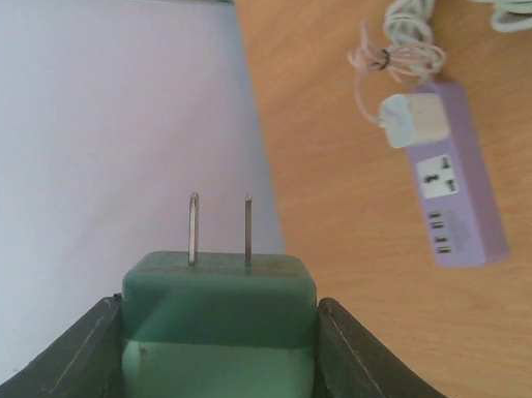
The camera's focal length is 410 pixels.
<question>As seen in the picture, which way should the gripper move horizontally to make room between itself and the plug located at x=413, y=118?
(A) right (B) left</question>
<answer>B</answer>
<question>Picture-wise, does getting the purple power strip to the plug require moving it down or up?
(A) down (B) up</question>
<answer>B</answer>
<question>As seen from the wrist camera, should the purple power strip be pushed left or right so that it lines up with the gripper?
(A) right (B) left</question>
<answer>B</answer>
